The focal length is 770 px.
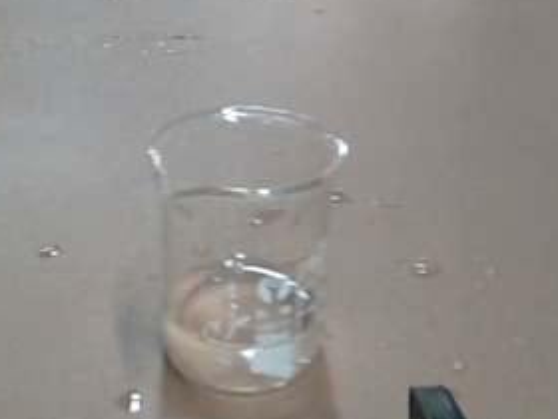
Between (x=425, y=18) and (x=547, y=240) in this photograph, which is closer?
(x=547, y=240)

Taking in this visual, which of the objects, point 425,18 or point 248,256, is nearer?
point 248,256

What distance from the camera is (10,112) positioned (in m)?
0.365

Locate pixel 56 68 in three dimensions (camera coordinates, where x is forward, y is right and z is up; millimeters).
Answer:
(421, -125, 79)

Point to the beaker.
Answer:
(246, 244)

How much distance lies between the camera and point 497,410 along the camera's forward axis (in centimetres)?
21.4

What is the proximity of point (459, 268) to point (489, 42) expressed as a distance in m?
0.258

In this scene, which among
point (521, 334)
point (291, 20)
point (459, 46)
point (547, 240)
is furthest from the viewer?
point (291, 20)

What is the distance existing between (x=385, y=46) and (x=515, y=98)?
10.0 centimetres

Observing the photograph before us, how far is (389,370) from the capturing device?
0.225 m

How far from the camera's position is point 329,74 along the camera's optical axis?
1.398 ft

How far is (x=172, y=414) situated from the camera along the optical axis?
207mm

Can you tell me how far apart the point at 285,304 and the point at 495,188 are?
0.127 meters

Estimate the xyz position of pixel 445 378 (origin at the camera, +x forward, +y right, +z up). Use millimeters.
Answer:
(223, 46, -46)

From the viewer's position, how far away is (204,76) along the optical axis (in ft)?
1.370

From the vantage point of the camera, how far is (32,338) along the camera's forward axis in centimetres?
22.9

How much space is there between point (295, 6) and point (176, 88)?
18.0 cm

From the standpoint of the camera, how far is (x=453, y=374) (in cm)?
22.5
